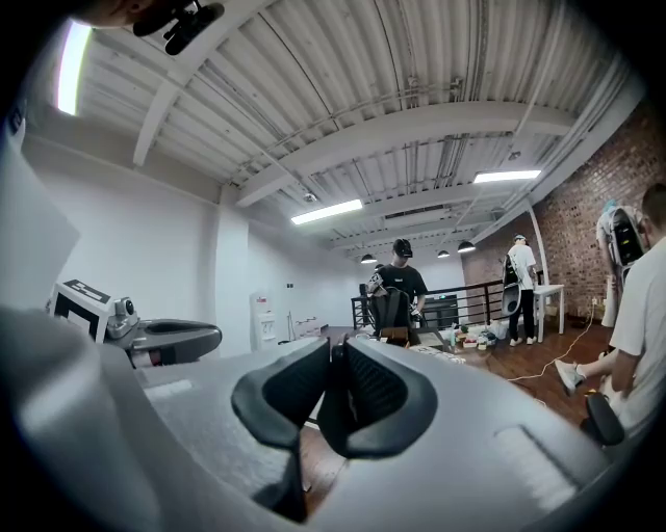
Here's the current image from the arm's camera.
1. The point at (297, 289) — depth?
roughly 12.1 ft
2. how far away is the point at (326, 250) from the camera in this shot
roughly 16.6 ft
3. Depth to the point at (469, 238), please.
roughly 13.8 ft
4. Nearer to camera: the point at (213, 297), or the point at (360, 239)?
the point at (213, 297)
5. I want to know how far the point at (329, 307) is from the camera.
roughly 15.9 ft
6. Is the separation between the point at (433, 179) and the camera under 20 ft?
yes
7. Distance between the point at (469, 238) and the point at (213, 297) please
roughly 21.6 ft
